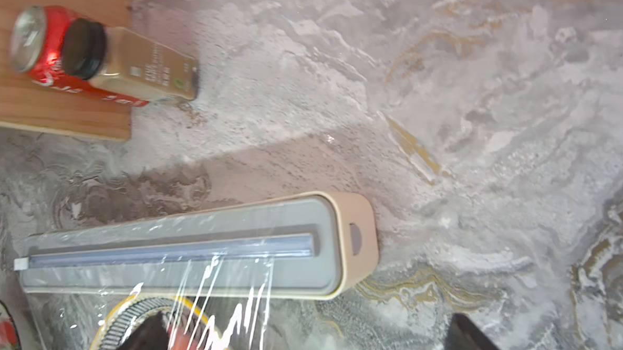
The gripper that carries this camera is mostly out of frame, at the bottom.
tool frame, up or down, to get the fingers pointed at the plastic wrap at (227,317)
down

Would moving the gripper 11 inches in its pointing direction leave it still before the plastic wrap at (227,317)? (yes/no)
no

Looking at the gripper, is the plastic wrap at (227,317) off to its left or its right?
left

